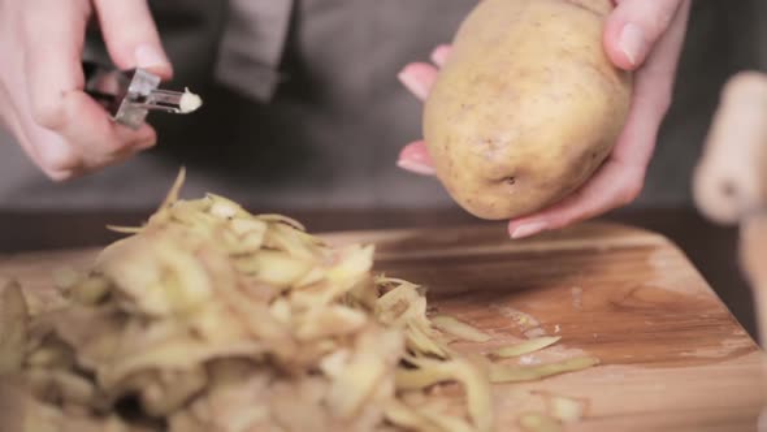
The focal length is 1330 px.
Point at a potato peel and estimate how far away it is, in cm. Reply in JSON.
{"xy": [527, 346], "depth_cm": 63.2}
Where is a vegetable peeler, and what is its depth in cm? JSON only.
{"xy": [134, 94], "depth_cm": 61.6}
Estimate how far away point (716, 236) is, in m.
0.853
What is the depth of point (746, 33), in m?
0.889
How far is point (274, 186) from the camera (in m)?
0.867
